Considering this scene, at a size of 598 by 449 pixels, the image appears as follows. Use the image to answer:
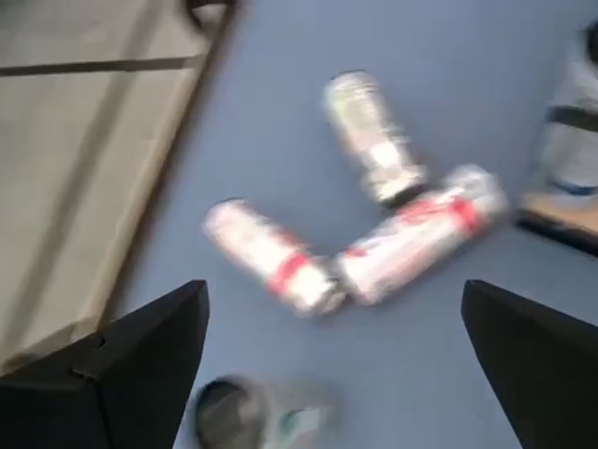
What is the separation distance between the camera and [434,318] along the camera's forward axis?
0.363m

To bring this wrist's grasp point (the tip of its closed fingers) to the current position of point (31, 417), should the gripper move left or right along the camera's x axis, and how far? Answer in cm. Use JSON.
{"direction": "left", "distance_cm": 4.1}

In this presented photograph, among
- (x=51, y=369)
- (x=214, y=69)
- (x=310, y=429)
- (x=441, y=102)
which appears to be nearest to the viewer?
(x=51, y=369)

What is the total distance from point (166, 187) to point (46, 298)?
4.504ft

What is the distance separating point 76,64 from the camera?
83.38 inches

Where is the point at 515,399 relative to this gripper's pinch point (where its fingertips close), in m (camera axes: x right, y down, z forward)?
(0.036, 0.017, -0.025)

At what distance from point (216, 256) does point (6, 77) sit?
2587 millimetres

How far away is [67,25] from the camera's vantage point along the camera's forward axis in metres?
2.288

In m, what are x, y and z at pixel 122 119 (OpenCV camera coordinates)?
(-0.799, -0.477, 1.824)

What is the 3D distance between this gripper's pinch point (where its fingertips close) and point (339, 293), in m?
0.268

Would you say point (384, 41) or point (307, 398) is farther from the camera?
point (384, 41)

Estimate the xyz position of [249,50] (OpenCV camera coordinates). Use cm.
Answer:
(-7.1, -25.2, 58.5)

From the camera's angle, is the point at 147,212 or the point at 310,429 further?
the point at 147,212

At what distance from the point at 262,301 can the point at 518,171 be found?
11.30 inches

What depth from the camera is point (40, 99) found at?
2.113 metres

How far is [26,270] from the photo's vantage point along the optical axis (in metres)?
1.684

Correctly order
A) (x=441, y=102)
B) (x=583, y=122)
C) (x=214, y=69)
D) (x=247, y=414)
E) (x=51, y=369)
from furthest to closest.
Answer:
(x=214, y=69) > (x=441, y=102) > (x=247, y=414) > (x=583, y=122) > (x=51, y=369)

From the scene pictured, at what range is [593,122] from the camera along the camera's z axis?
209 mm

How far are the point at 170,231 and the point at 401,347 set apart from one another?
0.312 metres

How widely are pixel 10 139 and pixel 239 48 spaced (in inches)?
80.50

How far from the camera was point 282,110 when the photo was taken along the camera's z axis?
1.707 ft

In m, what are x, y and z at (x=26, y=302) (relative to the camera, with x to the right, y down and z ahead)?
(-1.102, 0.315, 1.614)

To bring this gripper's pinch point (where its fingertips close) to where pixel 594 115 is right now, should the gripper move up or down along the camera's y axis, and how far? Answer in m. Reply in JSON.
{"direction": "up", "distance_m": 0.077}

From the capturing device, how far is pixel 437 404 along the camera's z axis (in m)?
0.336

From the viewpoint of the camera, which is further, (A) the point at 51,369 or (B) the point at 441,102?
(B) the point at 441,102

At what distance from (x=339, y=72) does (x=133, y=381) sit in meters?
0.500

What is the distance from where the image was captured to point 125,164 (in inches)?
67.27
